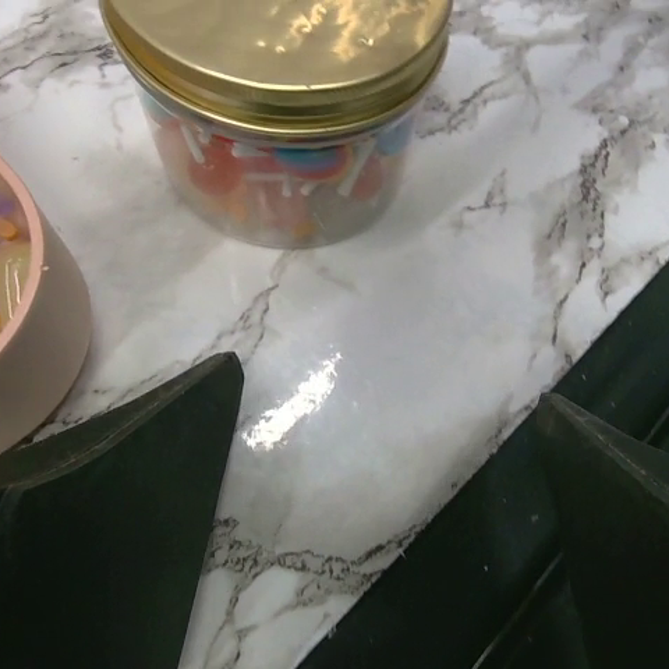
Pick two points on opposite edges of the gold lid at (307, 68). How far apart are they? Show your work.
Physical span: about 7.1 cm
Edge pixels: (128, 68), (438, 68)
Span in the image = 438 - 128 = 310 px
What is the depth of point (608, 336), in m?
0.185
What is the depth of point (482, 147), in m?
0.206
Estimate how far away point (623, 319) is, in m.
0.189
